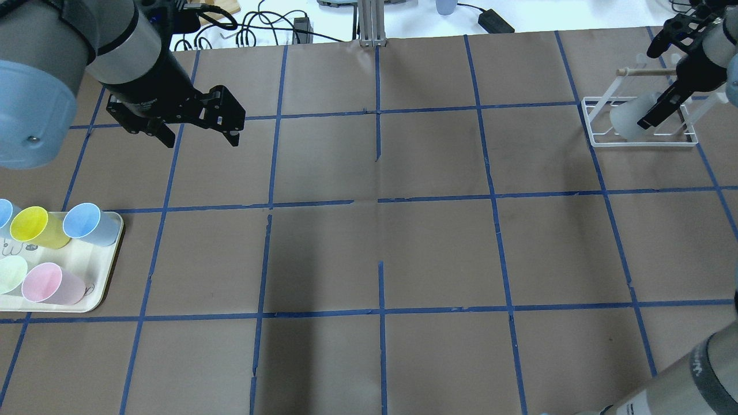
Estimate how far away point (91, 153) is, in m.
0.983
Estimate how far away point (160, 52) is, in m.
0.398
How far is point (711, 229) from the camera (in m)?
0.820
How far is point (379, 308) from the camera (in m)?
0.791
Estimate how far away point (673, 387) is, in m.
0.345
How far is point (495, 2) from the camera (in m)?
1.221
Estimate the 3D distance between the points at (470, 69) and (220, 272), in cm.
76.7
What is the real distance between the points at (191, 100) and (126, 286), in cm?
56.1
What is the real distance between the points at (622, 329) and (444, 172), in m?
0.458
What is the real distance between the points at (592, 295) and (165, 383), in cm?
82.5
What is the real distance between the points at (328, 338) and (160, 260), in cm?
40.1
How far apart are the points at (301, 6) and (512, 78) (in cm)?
70.1
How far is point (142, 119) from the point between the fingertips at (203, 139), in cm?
7.7
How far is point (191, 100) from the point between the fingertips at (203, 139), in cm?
10.9
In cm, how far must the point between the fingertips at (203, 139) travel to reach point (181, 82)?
13.5
